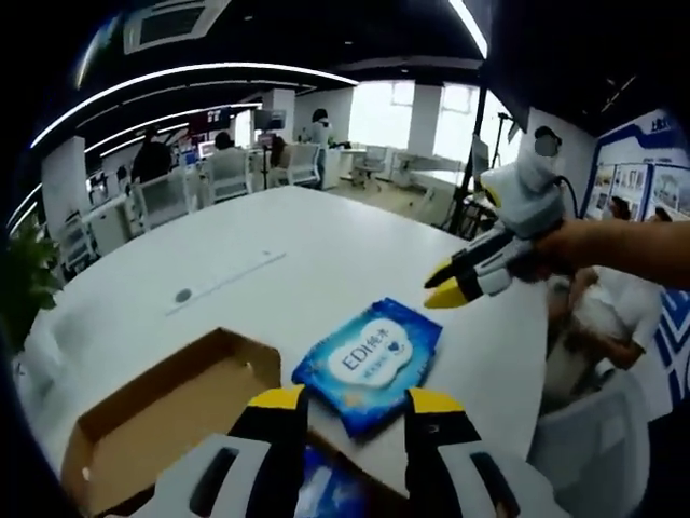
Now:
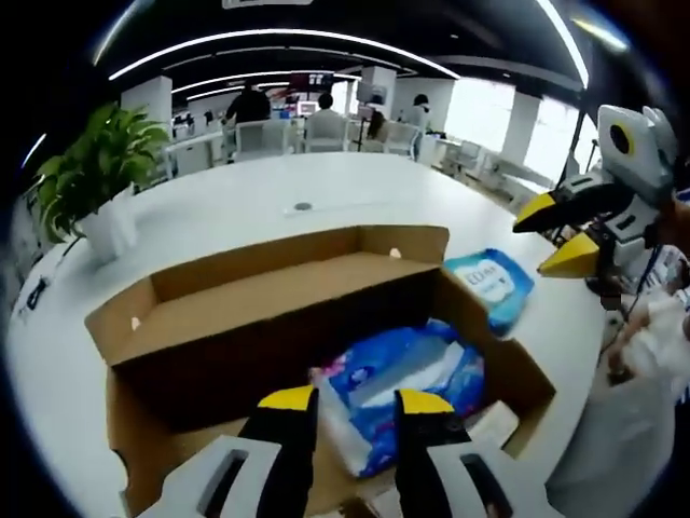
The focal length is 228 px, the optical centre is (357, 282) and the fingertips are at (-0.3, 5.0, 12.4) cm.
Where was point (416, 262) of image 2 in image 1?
[263, 384]
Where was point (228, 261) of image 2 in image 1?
[122, 399]
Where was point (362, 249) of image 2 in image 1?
[232, 351]
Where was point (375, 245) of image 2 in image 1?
[237, 351]
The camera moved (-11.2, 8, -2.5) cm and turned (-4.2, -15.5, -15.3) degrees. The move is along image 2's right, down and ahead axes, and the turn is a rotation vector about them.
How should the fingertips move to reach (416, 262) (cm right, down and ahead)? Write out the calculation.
Match in image 1: (263, 384)
Lens distortion: too large to triangulate
Depth by eye ≈ 22.5 cm
Right of the camera ≈ 6.0 cm
Down from the camera ≈ -2.0 cm
From the fingertips = (right, down, depth) - fingertips = (6.0, -2.0, 22.5) - (-0.3, 5.0, 12.4) = (6.3, -7.0, 10.1) cm
Is that point where the fingertips would close? no
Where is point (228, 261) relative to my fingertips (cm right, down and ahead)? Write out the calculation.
Match in image 1: (122, 399)
Lens distortion: too large to triangulate
Depth by eye ≈ 24.4 cm
Right of the camera ≈ -15.7 cm
Down from the camera ≈ -2.5 cm
From the fingertips = (right, down, depth) - fingertips = (-15.7, -2.5, 24.4) - (-0.3, 5.0, 12.4) = (-15.4, -7.5, 12.0) cm
Is that point where the fingertips would close? no
